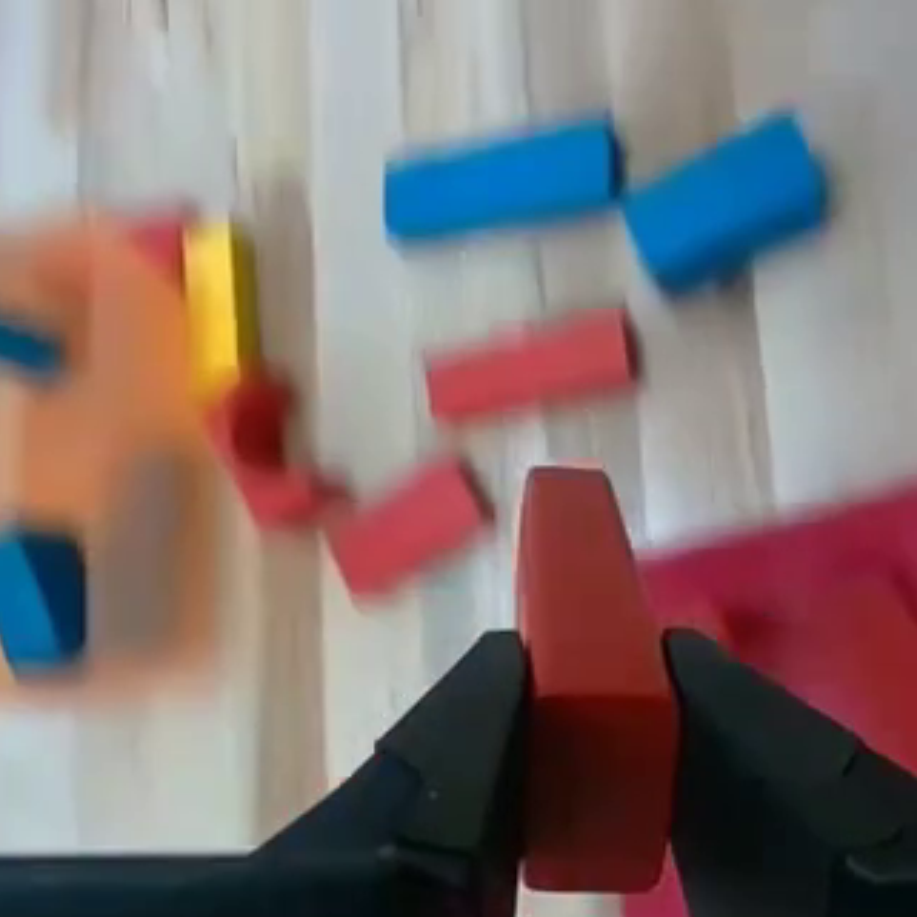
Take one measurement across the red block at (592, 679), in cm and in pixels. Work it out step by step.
Physical size ≈ 1.5 cm
Opposite edges: (529, 681), (669, 677)
Size in pixels = √((669 − 529)² + (681 − 677)²) = 140 px
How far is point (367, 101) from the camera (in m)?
0.38
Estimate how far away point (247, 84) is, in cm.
40.9
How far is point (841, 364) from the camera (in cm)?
30.1
